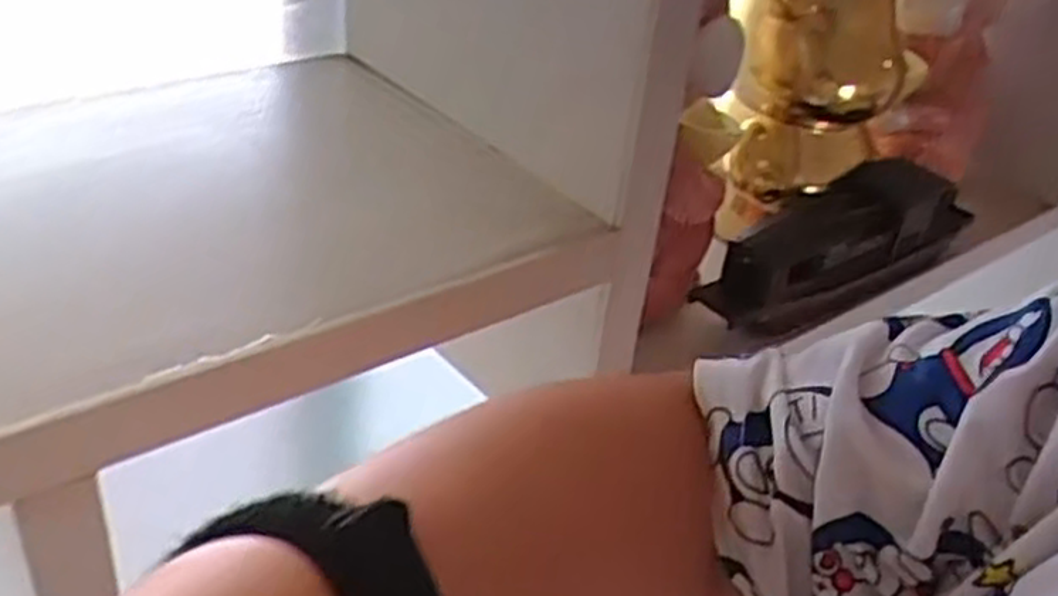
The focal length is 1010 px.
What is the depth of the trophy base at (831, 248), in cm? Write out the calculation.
Opposite edges: (706, 308), (956, 185)
True size: about 14.9 cm
Size in the image = sqrt((956 - 706)^2 + (308 - 185)^2) = 279 px
Distance from the camera = focal length * true size / size in the image = 1010 * 14.9 / 279 = 53.9 cm
